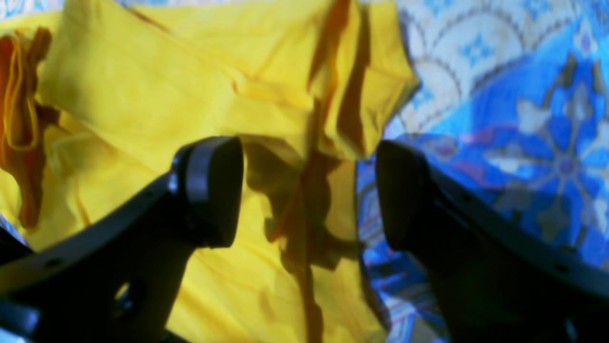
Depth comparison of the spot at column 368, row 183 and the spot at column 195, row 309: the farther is the spot at column 195, row 309.
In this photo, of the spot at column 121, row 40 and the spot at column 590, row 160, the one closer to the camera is the spot at column 590, row 160.
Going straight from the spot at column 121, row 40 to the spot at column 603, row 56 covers 25 cm.
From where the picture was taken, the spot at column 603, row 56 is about 10 cm away.
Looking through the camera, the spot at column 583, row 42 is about 11 cm away.
